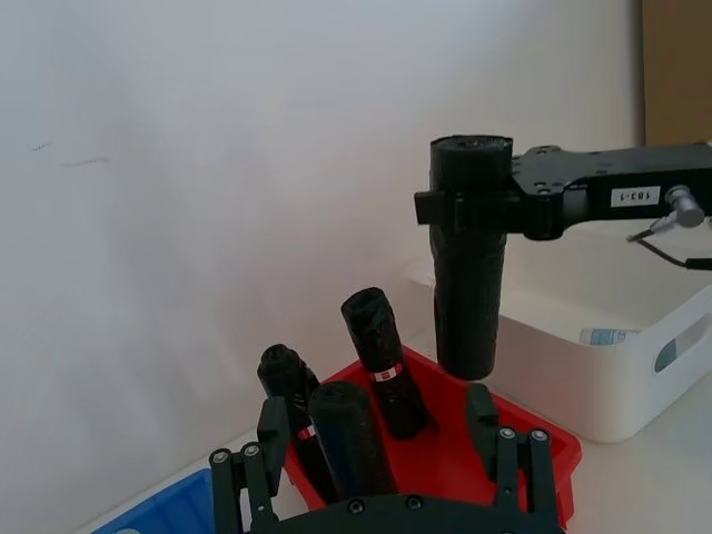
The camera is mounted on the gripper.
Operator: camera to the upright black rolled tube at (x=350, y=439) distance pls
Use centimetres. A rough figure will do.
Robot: 28
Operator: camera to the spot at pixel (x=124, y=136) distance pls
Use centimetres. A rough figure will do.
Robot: 43
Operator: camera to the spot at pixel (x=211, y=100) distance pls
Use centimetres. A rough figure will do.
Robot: 46
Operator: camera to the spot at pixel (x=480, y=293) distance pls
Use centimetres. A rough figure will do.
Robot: 26
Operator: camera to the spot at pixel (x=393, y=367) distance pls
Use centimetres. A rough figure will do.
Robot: 41
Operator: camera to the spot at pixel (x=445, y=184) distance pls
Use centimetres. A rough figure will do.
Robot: 24
